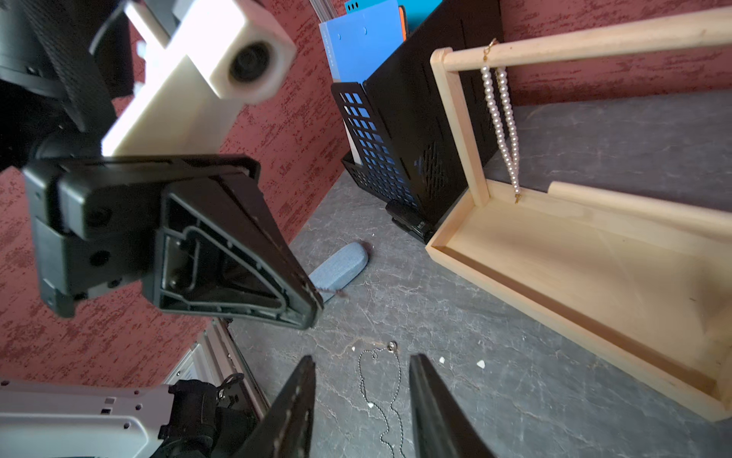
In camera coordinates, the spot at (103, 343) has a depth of 530 mm.
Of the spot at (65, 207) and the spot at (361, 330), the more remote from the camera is the spot at (361, 330).
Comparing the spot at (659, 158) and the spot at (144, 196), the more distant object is the spot at (659, 158).
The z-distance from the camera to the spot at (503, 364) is 310 mm.
